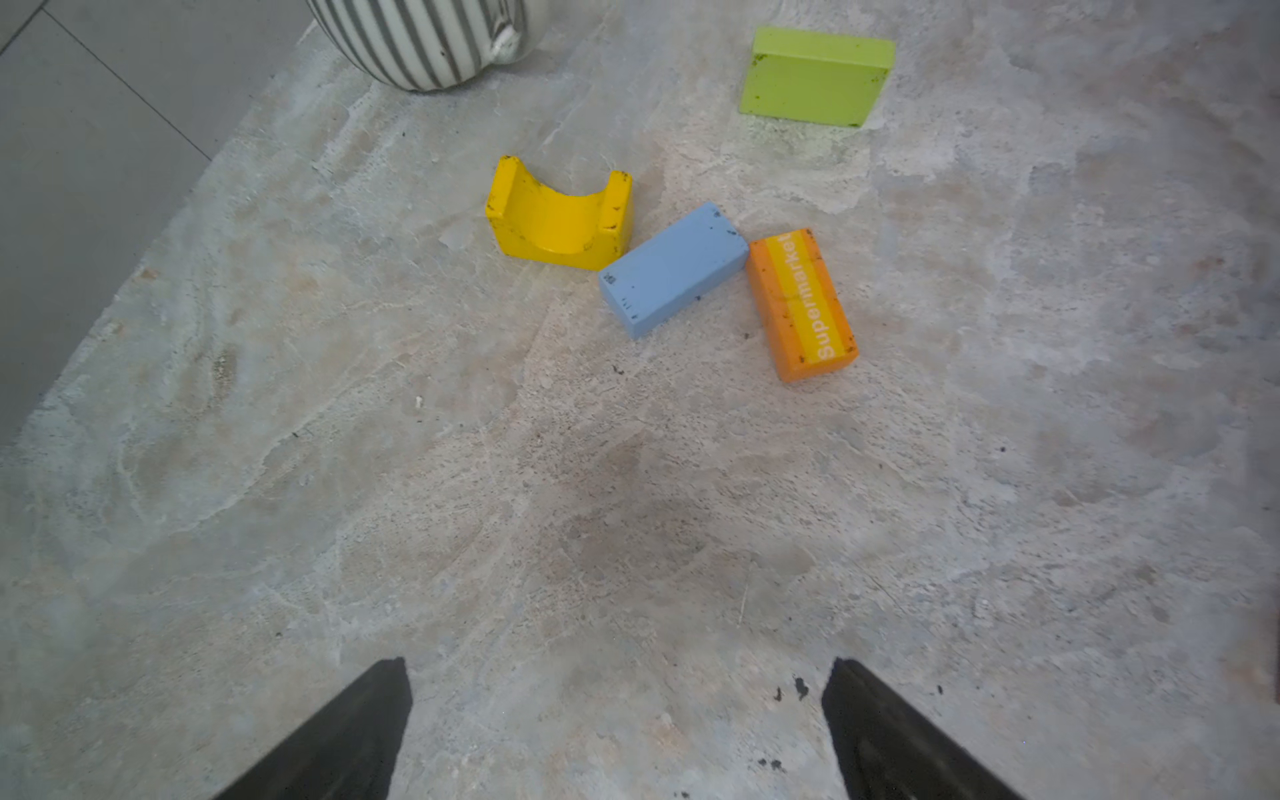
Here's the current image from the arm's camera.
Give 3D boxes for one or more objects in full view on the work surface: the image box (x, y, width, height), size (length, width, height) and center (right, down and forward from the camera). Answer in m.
- yellow curved block: [486, 156, 147, 115]; [0.060, 0.031, 0.029]; [-0.033, -0.072, 0.204] m

